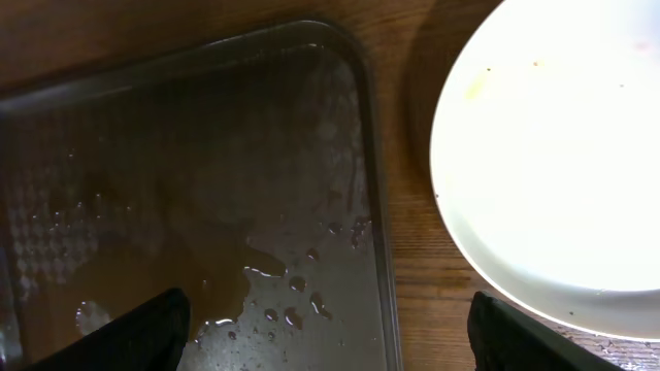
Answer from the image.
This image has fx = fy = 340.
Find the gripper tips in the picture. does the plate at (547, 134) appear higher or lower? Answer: higher
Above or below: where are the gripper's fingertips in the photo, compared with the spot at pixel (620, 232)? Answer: below
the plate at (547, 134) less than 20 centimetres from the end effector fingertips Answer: yes
